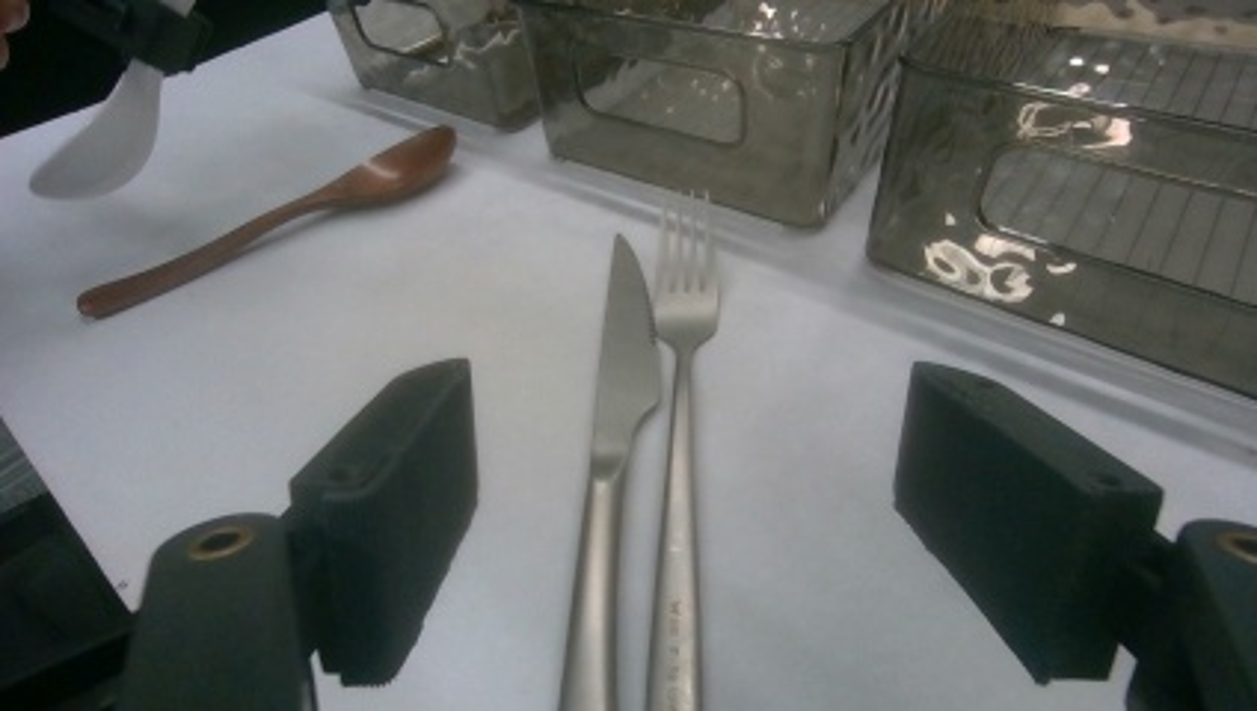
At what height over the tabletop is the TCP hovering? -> 0.080 m
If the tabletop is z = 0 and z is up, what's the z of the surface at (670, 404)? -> 0.000 m
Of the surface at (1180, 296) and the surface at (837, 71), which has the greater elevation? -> The surface at (837, 71)
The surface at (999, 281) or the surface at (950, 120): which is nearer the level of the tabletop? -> The surface at (999, 281)
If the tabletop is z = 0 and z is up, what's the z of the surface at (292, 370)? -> 0.000 m
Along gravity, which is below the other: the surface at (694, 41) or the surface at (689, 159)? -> The surface at (689, 159)
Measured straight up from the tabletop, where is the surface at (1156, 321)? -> 0.020 m
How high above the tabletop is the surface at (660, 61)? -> 0.063 m
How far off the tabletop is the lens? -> 0.167 m
